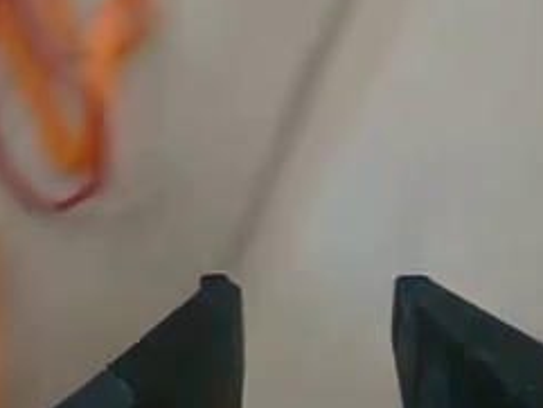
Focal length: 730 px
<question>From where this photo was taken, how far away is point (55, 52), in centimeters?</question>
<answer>17.0 cm, roughly.</answer>
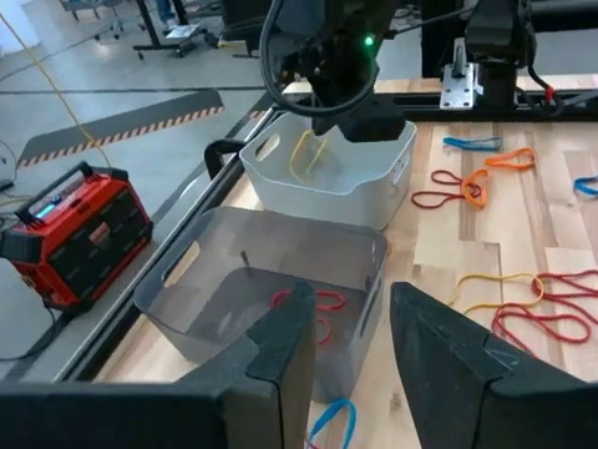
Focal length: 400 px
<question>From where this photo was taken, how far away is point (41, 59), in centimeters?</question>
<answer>507.4 cm, roughly.</answer>
